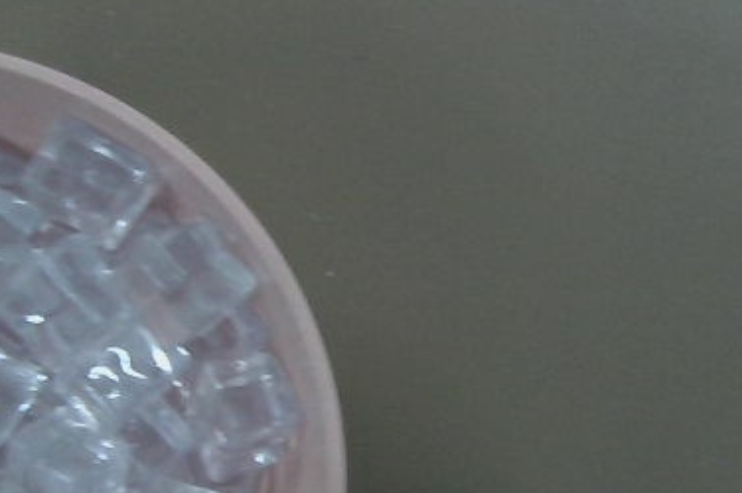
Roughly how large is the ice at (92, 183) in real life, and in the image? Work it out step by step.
True size ≈ 2.7 cm
Edges: (39, 152), (141, 212)
Size in the image = sqrt((141 - 39)^2 + (212 - 152)^2) = 118 px
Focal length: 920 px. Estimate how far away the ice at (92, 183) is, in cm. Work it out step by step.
Distance from the camera = focal length * true size / size in the image = 920 * 2.7 / 118 = 21.1 cm
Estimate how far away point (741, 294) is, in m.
0.316
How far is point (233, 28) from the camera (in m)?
0.303
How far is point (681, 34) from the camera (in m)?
0.322
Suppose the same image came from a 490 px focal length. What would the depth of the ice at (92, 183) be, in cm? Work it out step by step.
Distance from the camera = focal length * true size / size in the image = 490 * 2.7 / 118 = 11.2 cm
